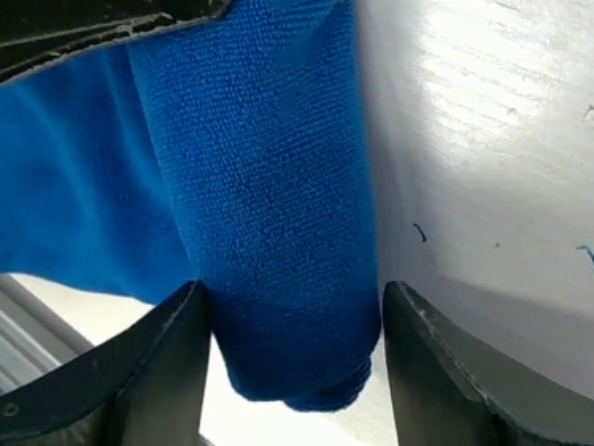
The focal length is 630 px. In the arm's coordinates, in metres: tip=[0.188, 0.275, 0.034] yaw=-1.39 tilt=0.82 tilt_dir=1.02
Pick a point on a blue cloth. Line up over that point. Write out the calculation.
Blue cloth: pixel (61, 175)
Spot straight below the gripper: (296, 296)
Offset right in the image: about -0.116 m
Offset up in the image: about 0.006 m
Image right, in the arm's axes = (cos(yaw), sin(yaw)) = (cos(-1.39), sin(-1.39)) = (0.180, -0.984)
Image up, in the arm's axes = (-sin(yaw), cos(yaw)) = (0.984, 0.180)
Move = offset right * image right + offset up * image up = -0.116 * (0.180, -0.984) + 0.006 * (0.984, 0.180) = (-0.015, 0.115) m
Goal = tip + move = (0.188, 0.275) + (-0.015, 0.115) = (0.173, 0.390) m
Length of the move = sqrt((-0.015)^2 + 0.115^2) = 0.116 m
Lined up before the move (within 0.02 m)? 0.116 >= 0.02, so no
